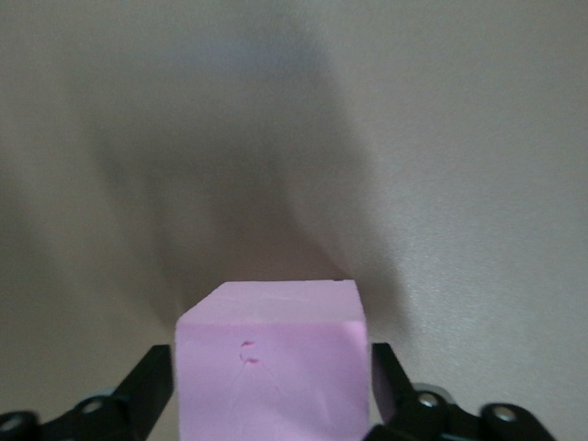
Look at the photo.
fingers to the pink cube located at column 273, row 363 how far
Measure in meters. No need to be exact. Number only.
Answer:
0.05
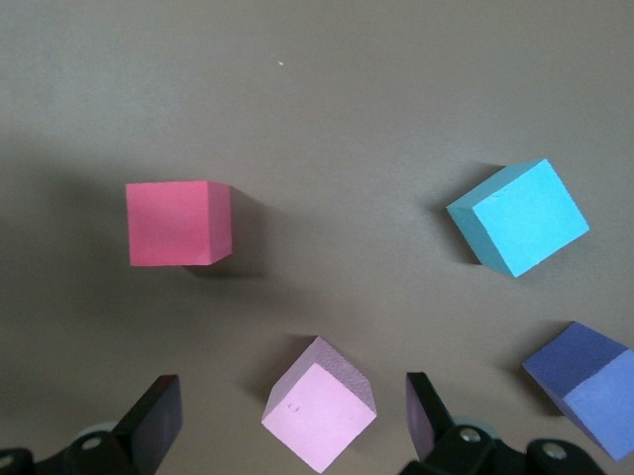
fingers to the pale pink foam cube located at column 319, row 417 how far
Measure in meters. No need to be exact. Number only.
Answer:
0.13
